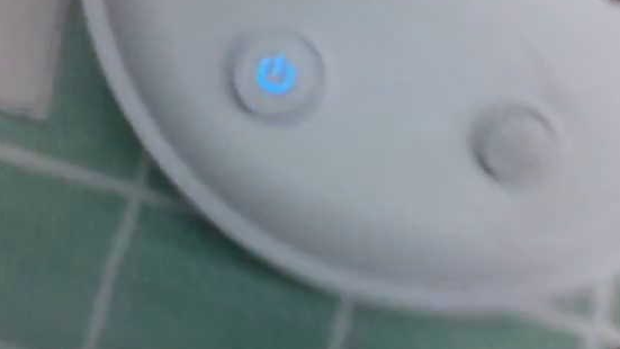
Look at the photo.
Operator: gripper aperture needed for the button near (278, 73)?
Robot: Just about 1.5 centimetres.
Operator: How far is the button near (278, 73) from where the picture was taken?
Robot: I'd estimate 17.5 centimetres.
